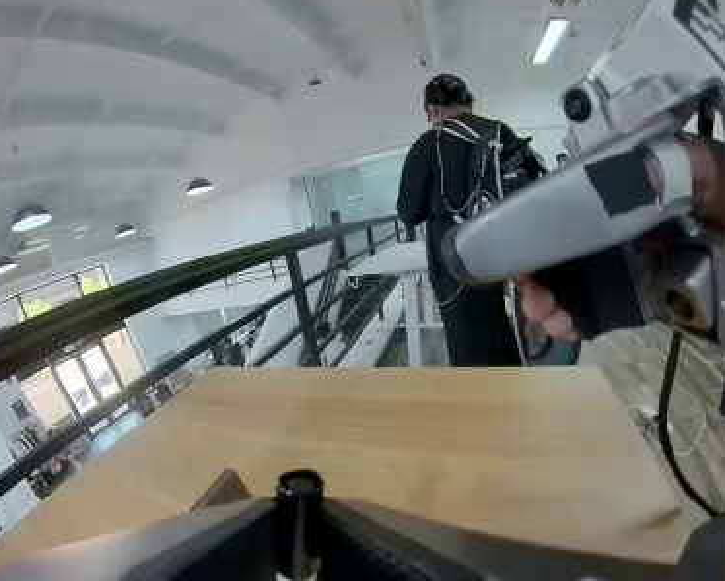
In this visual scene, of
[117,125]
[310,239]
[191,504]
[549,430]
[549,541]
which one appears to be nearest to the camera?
[549,541]

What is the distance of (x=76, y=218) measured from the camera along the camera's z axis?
4.186 metres

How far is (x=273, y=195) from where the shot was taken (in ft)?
17.526

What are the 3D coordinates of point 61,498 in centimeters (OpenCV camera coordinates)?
(-43.5, 28.3, 21.2)

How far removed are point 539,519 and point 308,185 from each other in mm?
6273

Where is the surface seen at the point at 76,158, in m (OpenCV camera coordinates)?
(-4.326, -2.478, 3.352)

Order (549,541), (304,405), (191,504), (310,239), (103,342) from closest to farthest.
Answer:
1. (549,541)
2. (191,504)
3. (304,405)
4. (310,239)
5. (103,342)

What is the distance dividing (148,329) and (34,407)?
307.2cm

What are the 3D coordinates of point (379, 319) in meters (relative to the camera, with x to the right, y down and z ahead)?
(0.163, 0.262, 2.713)

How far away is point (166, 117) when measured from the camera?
154.90 inches

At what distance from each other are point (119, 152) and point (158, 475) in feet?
19.609

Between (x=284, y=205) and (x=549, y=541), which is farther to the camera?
(x=284, y=205)

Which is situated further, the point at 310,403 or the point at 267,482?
the point at 310,403

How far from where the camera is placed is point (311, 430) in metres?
0.373

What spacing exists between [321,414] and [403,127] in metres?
5.316

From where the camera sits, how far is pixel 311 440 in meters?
0.350

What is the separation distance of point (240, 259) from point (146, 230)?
6.519 metres

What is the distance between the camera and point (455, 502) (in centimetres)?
24.2

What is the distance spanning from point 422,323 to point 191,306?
561.5cm

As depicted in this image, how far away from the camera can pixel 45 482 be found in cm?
266.4

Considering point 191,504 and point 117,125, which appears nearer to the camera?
point 191,504

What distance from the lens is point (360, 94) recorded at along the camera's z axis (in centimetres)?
473.1

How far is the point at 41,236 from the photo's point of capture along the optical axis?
357.4 centimetres
